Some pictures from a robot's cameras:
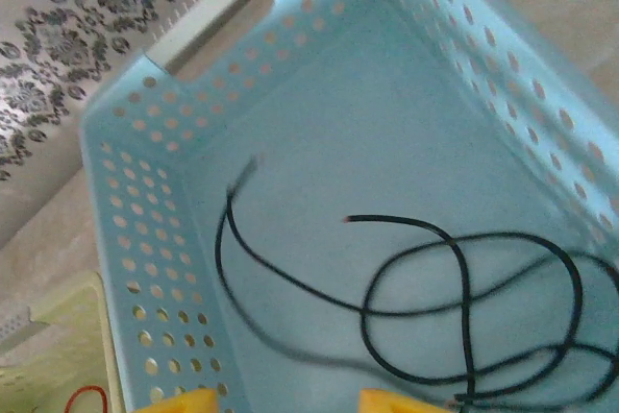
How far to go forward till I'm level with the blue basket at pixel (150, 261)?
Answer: 14.8 cm
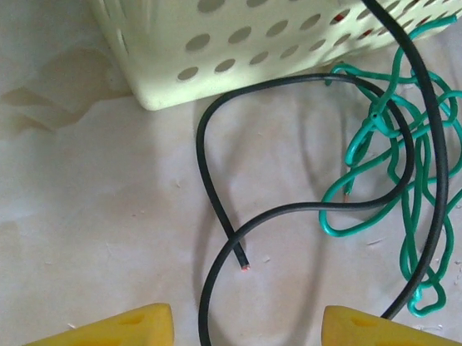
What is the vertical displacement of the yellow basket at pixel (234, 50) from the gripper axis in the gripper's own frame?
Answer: 7.0 cm up
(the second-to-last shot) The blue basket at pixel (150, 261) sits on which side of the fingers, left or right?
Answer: left
